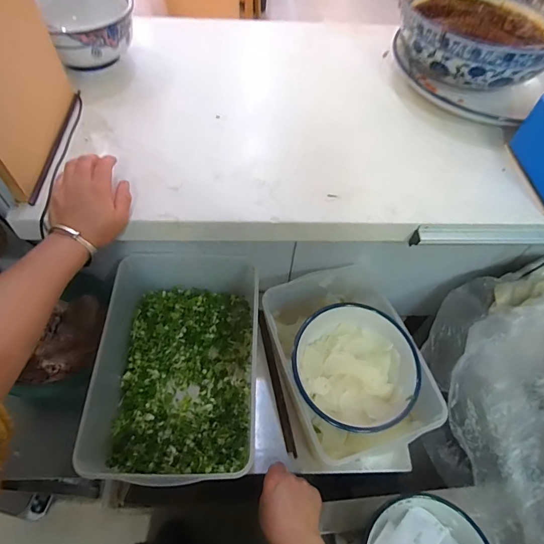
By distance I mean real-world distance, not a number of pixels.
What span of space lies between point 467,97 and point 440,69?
0.074 meters

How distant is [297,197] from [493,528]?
55.5cm

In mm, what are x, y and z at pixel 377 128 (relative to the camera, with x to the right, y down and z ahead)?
(179, -244, 642)

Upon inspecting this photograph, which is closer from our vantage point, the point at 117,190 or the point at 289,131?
the point at 117,190

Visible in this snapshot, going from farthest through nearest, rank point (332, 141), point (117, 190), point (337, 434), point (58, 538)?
point (58, 538) > point (332, 141) > point (337, 434) > point (117, 190)

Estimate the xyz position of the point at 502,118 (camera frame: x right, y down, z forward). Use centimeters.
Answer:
(39.8, -26.5, 65.1)

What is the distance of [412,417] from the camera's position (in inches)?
23.00

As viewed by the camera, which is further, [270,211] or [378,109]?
[378,109]

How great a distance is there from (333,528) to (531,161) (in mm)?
625

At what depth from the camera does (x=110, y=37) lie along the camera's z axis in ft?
1.945

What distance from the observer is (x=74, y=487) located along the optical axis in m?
1.194

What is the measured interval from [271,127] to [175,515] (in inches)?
42.61

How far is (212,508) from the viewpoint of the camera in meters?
1.077

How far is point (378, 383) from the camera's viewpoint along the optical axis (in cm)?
55.9

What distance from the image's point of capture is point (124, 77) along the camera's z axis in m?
0.655

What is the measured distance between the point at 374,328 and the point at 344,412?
143 mm

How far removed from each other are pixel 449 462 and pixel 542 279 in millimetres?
341

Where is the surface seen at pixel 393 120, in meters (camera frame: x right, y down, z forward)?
(0.210, -0.261, 0.651)

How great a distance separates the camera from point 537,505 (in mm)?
503

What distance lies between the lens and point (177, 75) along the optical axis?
2.155 feet

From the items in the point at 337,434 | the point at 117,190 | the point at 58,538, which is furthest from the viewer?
the point at 58,538

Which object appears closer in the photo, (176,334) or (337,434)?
(337,434)

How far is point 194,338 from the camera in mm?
636
